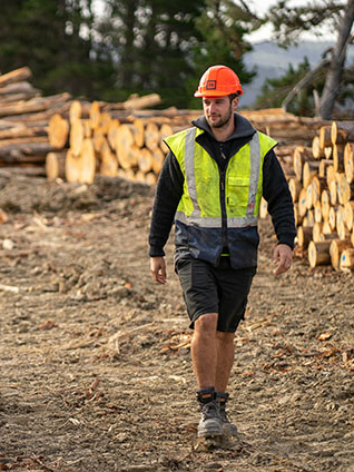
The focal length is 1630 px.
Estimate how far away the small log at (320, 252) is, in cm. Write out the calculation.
Edges: (319, 241), (319, 266)
Actual span ≈ 24.8 cm
Span in pixels = 266 - 241 = 25 px
Distance = focal length · actual span / span in pixels = 1630 · 24.8 / 25 = 1617.0 cm
